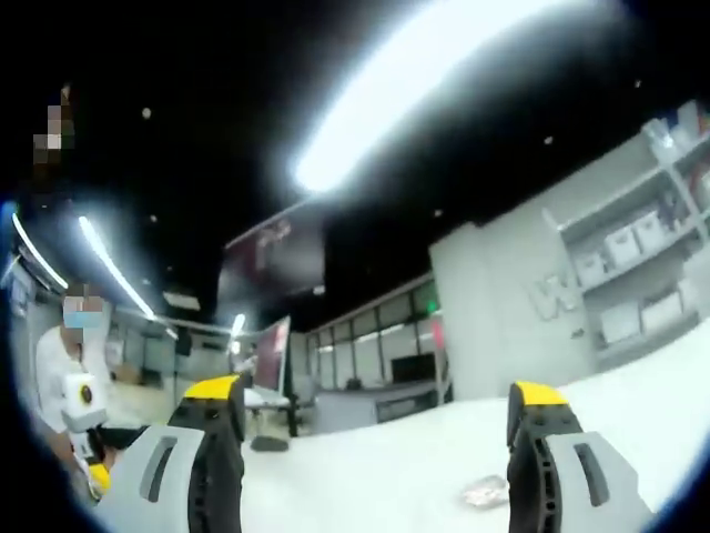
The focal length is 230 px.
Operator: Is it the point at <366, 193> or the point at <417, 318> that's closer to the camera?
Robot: That's the point at <366, 193>.
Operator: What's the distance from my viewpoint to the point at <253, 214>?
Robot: 2.54 metres or so.
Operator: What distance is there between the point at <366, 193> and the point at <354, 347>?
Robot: 3.56 metres
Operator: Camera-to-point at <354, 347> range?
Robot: It's about 5.14 metres away.
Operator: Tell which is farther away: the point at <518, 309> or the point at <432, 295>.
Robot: The point at <432, 295> is more distant.
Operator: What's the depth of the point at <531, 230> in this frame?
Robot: The point at <531, 230> sits about 2.42 metres away.
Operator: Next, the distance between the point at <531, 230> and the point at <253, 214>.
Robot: Best guess: 3.46 metres.
